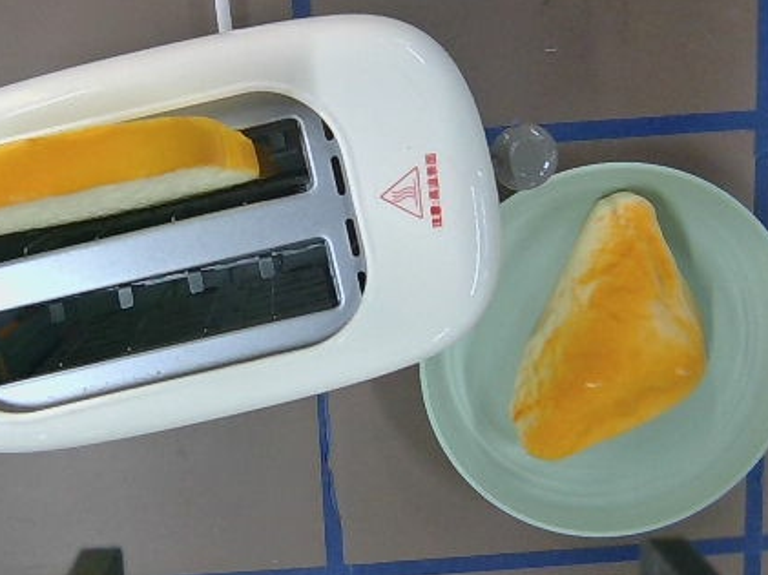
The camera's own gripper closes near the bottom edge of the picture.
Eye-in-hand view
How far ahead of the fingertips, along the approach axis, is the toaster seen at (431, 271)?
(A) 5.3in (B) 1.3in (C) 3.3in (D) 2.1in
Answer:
(A) 5.3in
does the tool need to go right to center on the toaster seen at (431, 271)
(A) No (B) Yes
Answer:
(B) Yes
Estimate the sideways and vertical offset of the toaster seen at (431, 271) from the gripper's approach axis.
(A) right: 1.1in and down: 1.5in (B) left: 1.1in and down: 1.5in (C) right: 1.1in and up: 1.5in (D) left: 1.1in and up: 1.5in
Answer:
(C) right: 1.1in and up: 1.5in
